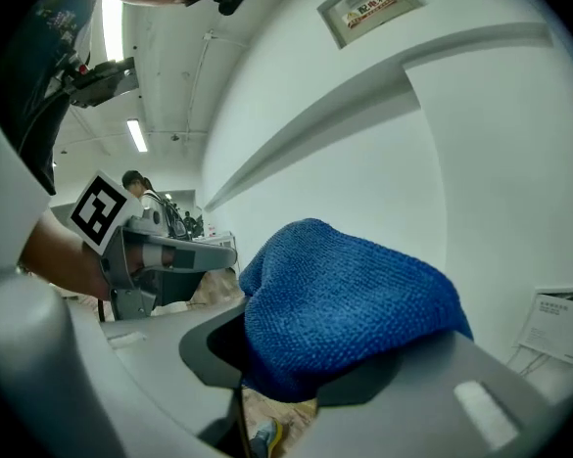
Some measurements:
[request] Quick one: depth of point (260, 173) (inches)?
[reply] About 53.9 in.
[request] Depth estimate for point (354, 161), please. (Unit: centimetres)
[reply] Maybe 63.1 cm.
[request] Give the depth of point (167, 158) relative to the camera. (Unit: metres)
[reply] 3.204 m or so.
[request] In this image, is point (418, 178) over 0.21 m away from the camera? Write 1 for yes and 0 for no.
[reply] 1
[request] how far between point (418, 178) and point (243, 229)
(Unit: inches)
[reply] Close to 71.8 in.
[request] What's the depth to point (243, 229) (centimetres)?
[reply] Its depth is about 189.6 cm.
